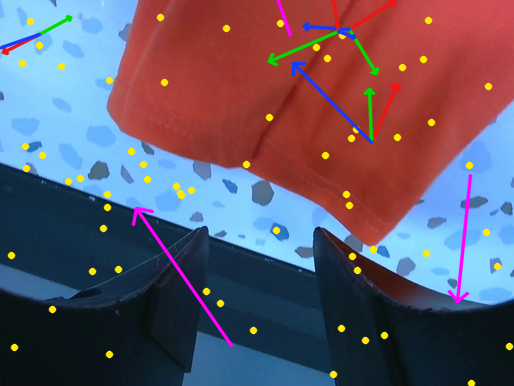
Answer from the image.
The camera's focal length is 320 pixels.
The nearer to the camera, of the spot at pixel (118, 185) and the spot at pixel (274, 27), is the spot at pixel (274, 27).
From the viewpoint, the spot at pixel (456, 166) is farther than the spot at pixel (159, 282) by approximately 3.4 inches.
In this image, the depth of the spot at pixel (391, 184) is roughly 6.5 inches.
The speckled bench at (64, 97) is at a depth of 7.2 inches.
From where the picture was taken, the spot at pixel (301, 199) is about 7.8 inches away.
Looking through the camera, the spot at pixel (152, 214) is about 8.8 inches away.
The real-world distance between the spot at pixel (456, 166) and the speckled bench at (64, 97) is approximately 8.9 inches.
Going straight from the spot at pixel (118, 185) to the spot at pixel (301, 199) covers 4.9 inches.
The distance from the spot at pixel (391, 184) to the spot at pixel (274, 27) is 3.8 inches.
